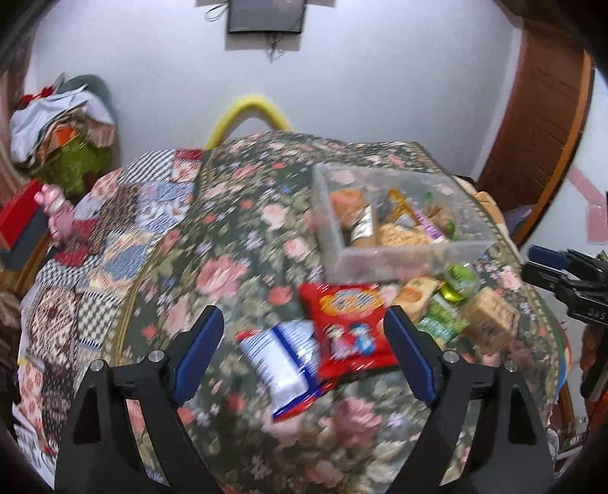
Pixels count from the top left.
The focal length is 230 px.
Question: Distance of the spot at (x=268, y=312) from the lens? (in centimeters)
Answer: 25.2

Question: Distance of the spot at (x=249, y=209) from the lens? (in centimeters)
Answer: 34.0

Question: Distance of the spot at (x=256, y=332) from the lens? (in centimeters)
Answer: 23.4

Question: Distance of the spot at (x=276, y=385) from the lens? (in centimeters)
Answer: 16.3

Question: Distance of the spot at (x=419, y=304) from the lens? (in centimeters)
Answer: 22.0

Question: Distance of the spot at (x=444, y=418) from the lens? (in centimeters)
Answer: 4.1

